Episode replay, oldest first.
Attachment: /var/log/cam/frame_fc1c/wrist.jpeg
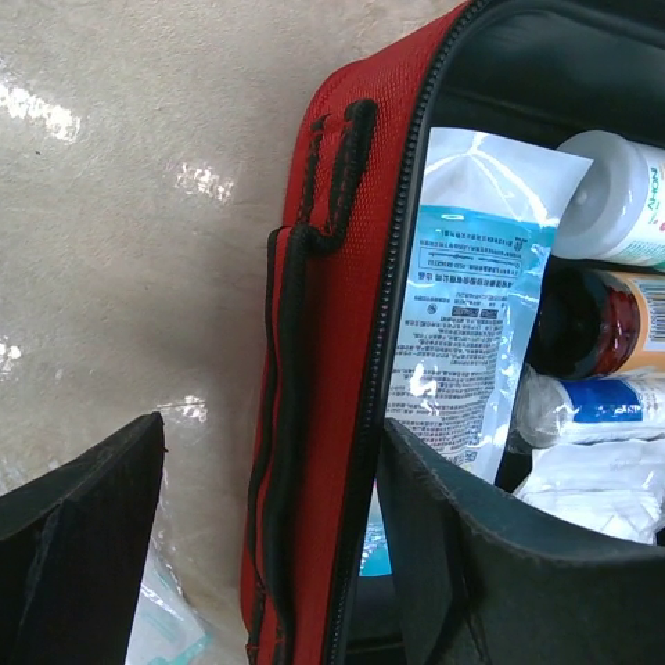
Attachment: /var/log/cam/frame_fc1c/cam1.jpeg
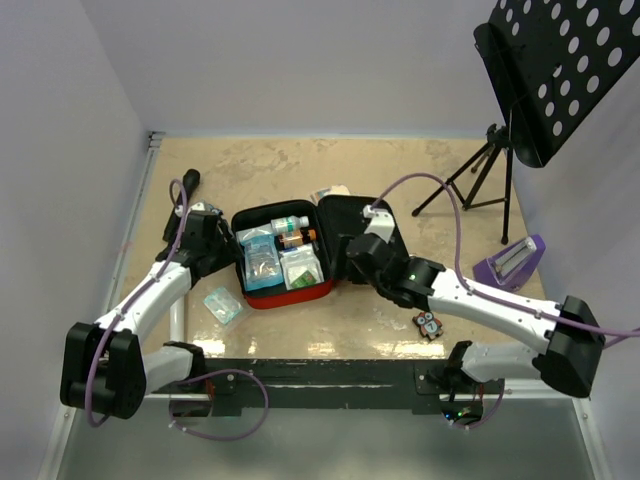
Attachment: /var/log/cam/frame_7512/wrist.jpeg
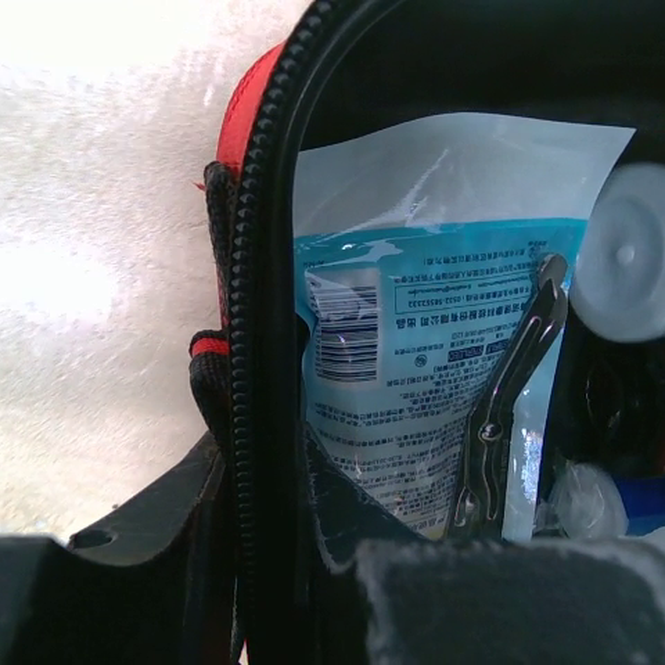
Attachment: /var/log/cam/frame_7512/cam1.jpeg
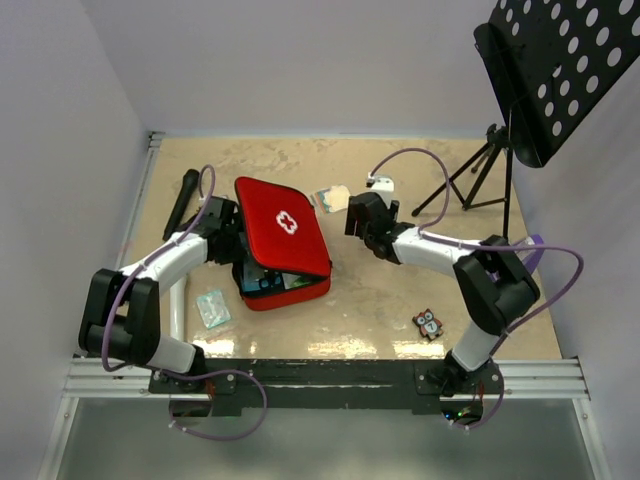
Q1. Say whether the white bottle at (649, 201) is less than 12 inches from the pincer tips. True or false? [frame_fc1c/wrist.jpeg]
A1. True

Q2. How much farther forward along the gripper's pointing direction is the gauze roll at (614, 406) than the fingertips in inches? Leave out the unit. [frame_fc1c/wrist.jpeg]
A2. 1.7

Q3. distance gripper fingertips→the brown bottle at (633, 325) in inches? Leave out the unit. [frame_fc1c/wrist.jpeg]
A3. 5.5

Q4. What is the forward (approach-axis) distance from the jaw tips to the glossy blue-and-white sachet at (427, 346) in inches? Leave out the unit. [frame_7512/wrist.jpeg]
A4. 0.5

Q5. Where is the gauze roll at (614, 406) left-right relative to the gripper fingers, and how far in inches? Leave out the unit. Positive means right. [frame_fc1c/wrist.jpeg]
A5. +5.4

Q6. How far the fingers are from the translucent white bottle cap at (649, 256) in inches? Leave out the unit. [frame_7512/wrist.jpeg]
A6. 4.5

